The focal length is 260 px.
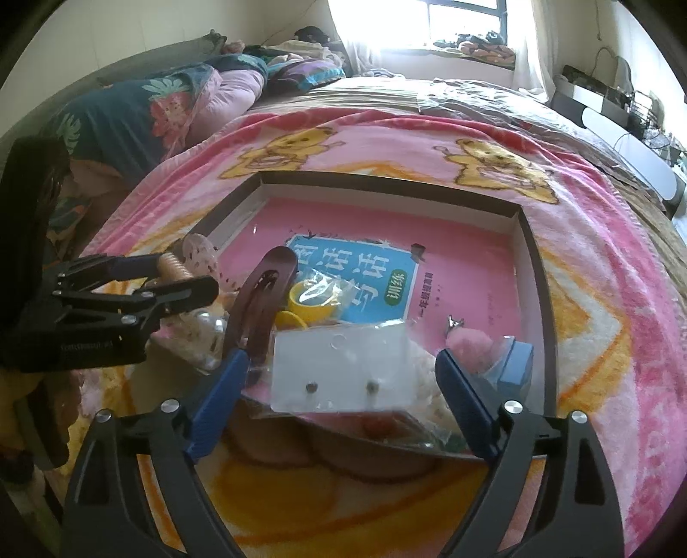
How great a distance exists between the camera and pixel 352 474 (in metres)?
0.12

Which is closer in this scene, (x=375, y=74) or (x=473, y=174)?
(x=473, y=174)

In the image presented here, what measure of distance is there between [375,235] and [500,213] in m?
0.13

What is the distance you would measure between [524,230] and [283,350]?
22.5 cm

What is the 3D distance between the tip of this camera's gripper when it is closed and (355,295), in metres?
0.07

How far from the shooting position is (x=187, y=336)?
149mm

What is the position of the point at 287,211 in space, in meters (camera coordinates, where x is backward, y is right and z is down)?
(-0.290, -0.061, -0.081)

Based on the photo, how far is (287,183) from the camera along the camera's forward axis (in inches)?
11.54

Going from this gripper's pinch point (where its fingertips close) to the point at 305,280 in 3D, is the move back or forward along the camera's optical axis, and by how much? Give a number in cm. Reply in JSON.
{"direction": "forward", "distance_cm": 7.1}

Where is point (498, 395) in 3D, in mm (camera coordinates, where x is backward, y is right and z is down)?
(-74, 55, 40)

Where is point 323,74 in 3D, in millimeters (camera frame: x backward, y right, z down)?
(-1034, -89, -1059)

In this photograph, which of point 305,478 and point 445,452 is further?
point 305,478

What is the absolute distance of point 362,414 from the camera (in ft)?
0.37

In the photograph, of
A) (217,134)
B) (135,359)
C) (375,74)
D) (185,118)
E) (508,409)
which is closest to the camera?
(508,409)

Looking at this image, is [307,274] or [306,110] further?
[306,110]

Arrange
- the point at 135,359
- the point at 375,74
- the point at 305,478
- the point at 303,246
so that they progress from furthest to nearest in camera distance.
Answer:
the point at 375,74 → the point at 303,246 → the point at 305,478 → the point at 135,359

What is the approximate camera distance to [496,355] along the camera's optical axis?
0.396 ft

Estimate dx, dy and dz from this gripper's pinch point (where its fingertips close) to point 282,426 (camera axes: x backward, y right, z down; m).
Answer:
(-0.014, -0.037, 0.053)

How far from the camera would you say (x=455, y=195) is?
23.7 centimetres

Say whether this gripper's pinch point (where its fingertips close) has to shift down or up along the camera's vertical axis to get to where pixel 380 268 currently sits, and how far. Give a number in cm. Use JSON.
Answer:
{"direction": "up", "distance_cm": 4.8}

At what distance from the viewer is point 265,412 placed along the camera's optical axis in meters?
0.12

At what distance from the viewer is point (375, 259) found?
222 mm

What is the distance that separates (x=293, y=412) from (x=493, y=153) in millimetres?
481

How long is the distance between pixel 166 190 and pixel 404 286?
47.3cm

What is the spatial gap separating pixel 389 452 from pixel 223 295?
0.16 meters

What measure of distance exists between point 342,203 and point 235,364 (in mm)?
228

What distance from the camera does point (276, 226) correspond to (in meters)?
0.27
